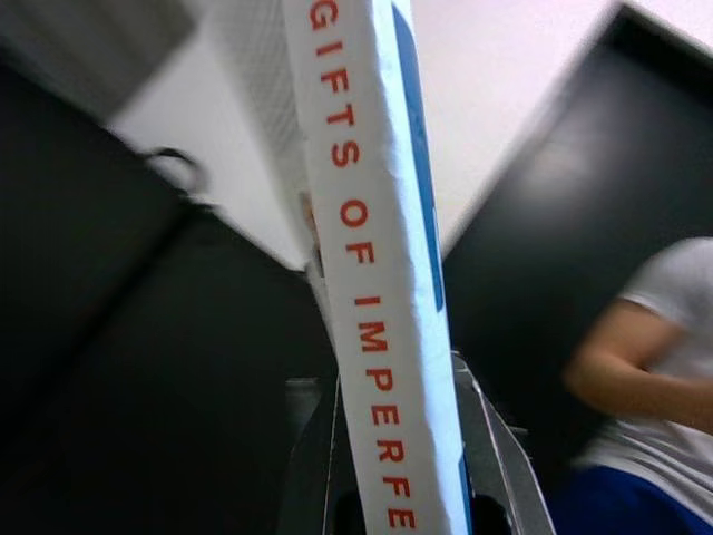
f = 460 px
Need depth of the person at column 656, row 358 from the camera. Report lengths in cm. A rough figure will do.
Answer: Approx. 65 centimetres
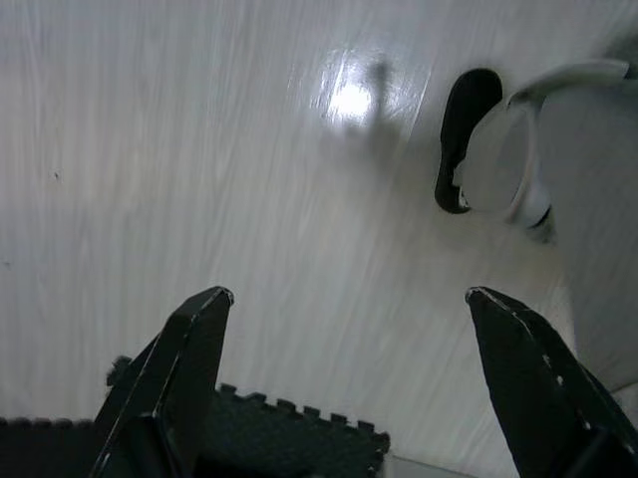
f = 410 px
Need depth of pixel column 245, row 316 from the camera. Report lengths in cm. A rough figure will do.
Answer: Approx. 66 centimetres
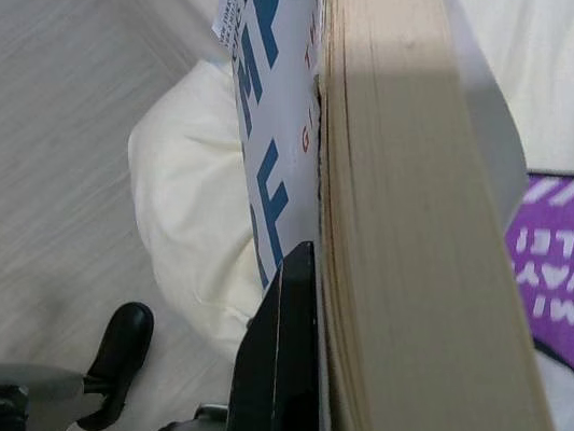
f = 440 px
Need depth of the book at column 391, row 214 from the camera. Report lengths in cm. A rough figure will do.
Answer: Approx. 7 centimetres
